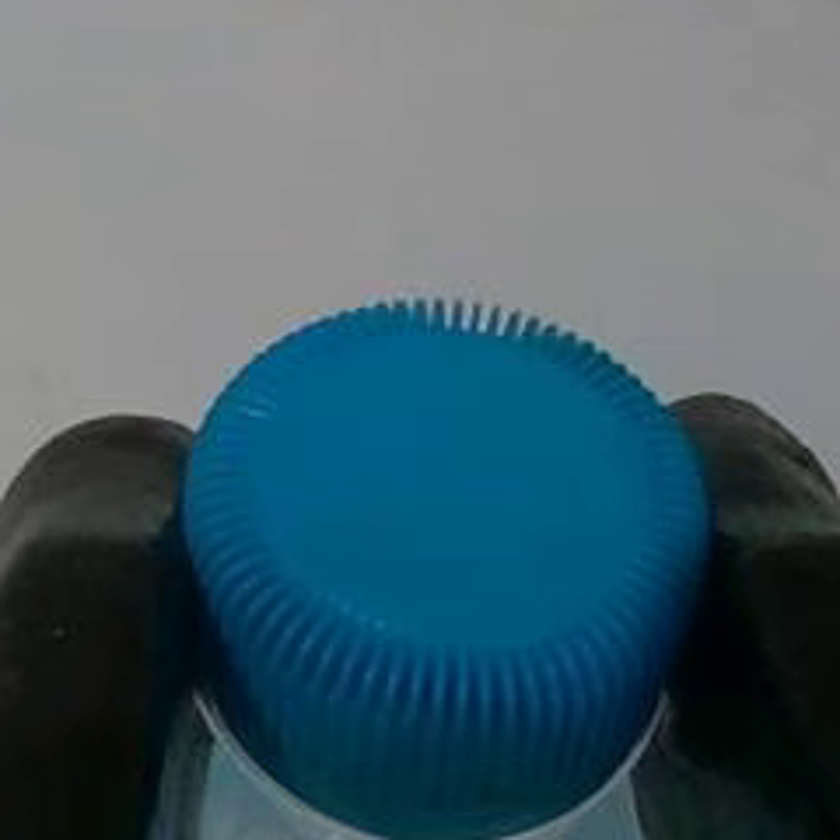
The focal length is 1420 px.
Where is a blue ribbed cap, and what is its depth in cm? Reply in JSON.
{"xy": [439, 509], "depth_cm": 7.6}
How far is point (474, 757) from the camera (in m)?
0.07
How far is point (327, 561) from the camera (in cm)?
7.4
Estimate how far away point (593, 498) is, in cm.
7.7
